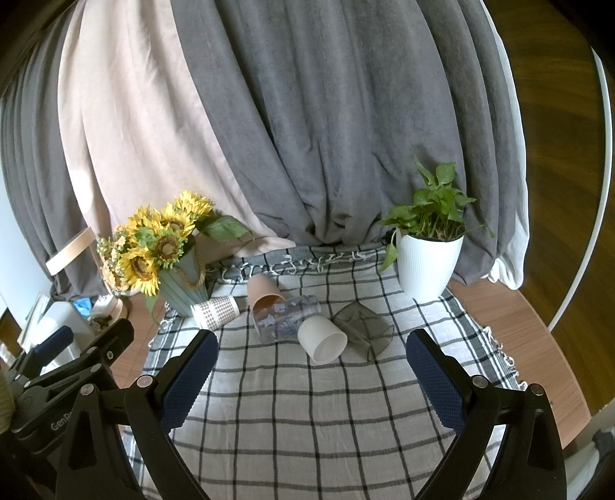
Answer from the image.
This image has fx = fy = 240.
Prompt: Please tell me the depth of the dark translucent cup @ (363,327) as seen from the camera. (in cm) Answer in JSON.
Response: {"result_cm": 43.0}

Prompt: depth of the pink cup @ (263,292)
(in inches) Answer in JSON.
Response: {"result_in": 17.9}

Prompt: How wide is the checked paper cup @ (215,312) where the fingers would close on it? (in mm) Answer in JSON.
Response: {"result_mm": 63}

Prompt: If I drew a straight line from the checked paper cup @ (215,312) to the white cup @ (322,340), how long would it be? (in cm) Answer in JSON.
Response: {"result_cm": 23.7}

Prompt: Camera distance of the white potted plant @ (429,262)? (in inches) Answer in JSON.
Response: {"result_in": 15.5}

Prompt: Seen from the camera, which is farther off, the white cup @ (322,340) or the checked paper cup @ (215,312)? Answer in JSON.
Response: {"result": "checked paper cup"}

